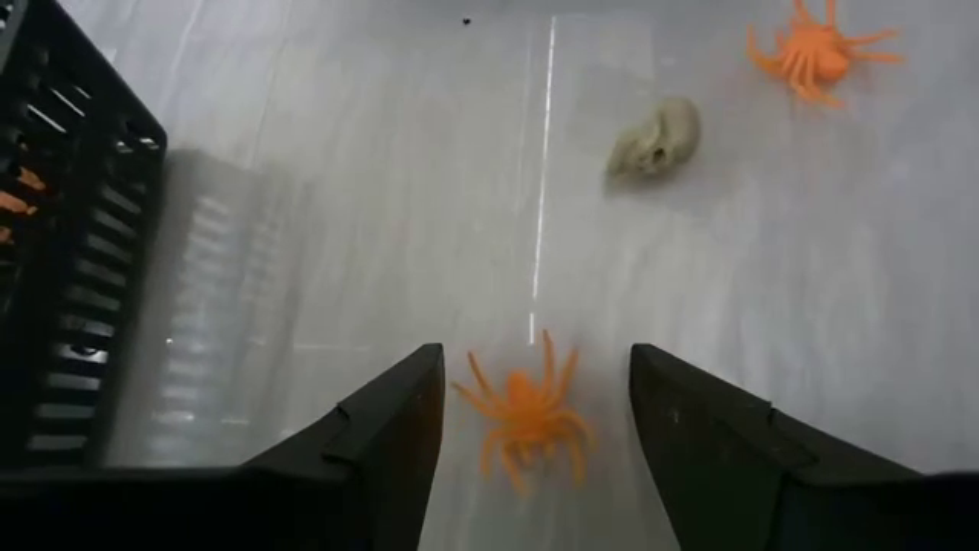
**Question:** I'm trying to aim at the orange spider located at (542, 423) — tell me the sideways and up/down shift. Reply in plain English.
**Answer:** 0.1 centimetres to the right and 1.2 centimetres down in the gripper's own frame.

